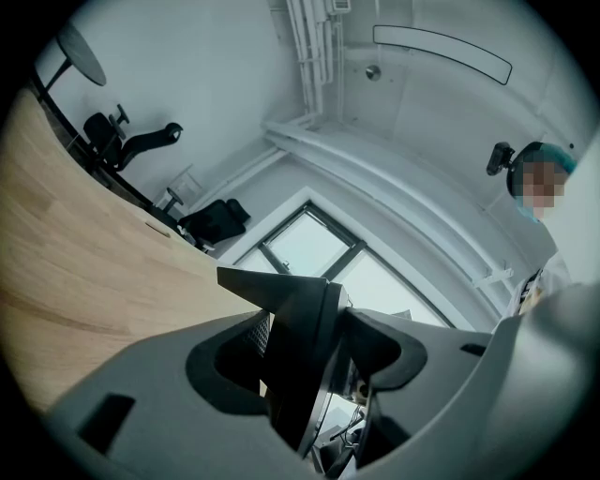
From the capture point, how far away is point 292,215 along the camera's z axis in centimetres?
191.4

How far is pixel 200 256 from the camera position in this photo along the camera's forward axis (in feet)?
1.832

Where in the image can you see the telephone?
(296, 345)

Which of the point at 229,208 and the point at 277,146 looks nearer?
the point at 229,208

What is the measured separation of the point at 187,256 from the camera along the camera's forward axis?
465 millimetres

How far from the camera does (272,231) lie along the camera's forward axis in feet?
6.064

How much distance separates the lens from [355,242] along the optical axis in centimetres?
160.0

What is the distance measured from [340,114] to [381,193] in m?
1.801

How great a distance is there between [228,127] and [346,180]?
1721 millimetres

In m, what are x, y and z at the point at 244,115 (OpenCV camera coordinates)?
(-0.832, -1.725, 1.506)

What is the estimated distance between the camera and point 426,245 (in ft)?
3.814

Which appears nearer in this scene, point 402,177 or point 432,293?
point 402,177

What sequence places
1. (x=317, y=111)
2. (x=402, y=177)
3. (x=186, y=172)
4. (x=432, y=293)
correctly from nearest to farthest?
(x=402, y=177) < (x=432, y=293) < (x=186, y=172) < (x=317, y=111)

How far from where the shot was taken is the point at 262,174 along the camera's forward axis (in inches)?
78.82

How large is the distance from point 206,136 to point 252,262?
5.846 feet

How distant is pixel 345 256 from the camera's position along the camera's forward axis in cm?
154.3

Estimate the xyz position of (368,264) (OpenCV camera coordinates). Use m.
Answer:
(0.749, 0.290, 1.549)

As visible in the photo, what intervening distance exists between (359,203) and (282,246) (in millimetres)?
1067
